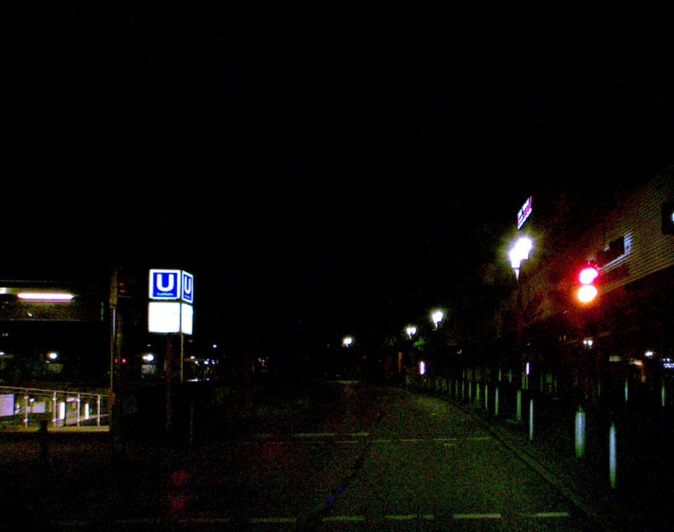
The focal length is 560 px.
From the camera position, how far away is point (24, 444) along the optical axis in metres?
11.9

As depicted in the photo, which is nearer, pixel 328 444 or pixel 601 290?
pixel 328 444

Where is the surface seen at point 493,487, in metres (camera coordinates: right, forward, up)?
(1.96, 6.43, -2.68)

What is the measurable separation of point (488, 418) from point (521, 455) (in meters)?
5.73

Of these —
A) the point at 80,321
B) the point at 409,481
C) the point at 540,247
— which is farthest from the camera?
the point at 540,247

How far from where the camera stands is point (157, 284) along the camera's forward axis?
1382cm

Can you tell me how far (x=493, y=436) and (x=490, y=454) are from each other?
2.44 metres

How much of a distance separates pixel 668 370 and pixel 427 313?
44229 millimetres

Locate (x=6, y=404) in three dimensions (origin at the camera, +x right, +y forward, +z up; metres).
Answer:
(-7.91, 14.84, -3.43)

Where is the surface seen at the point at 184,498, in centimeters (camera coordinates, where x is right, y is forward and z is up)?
(-178, 673, -274)

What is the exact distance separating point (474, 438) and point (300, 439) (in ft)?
12.5

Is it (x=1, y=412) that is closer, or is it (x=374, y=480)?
(x=374, y=480)

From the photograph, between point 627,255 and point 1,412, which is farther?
point 1,412

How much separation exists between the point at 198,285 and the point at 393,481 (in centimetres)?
1177

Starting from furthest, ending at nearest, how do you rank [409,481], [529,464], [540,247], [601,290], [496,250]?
[496,250]
[540,247]
[601,290]
[529,464]
[409,481]

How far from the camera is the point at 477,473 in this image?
7.41m

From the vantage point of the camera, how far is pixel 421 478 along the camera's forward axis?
7.28m

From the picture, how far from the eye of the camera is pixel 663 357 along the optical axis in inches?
489

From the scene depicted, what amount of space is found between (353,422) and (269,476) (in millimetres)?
7769

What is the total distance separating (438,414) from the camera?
55.6 feet

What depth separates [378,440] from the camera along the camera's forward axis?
1132cm

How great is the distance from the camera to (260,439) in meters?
12.4

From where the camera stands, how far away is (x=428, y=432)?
12.5 m
